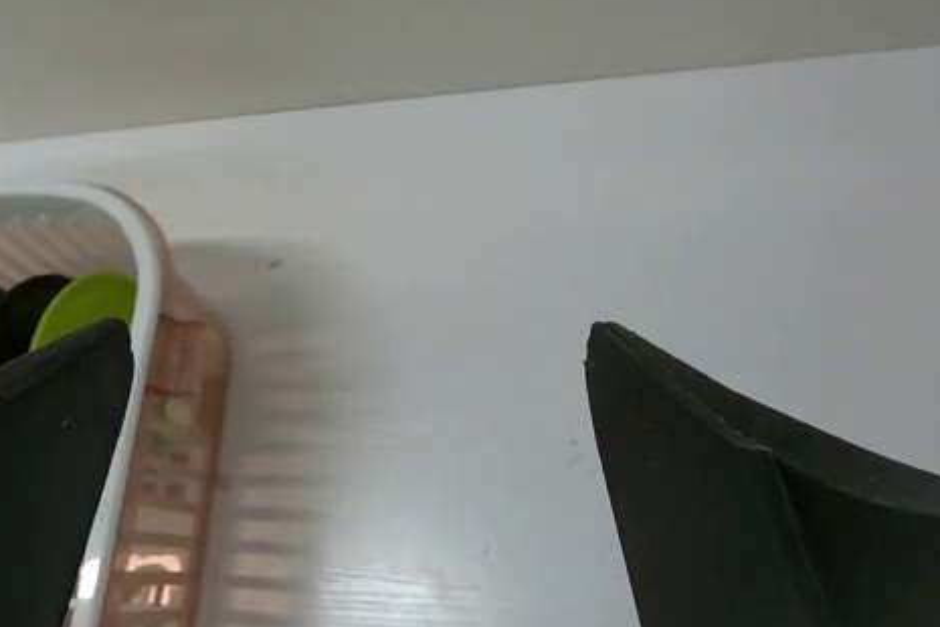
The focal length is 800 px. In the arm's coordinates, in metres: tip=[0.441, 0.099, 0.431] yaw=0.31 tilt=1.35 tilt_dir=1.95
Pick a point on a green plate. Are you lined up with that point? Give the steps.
Green plate: pixel (91, 298)
Where the gripper would land, going straight down: (554, 553)
Error right in the picture ≈ -0.269 m
Error up in the picture ≈ 0.145 m
Picture right, in the arm's axes = (cos(yaw), sin(yaw)) = (cos(0.31), sin(0.31)) = (0.952, 0.305)
Picture up, in the arm's axes = (-sin(yaw), cos(yaw)) = (-0.305, 0.952)
Move = error right × picture right + error up × picture up = -0.269 × (0.952, 0.305) + 0.145 × (-0.305, 0.952) = (-0.300, 0.056) m
Target = tip + move = (0.441, 0.099) + (-0.300, 0.056) = (0.141, 0.155) m
Length of the move = √((-0.300)² + 0.056²) = 0.305 m
Lined up (within 0.02 m)? 0.305 ≥ 0.02, so no
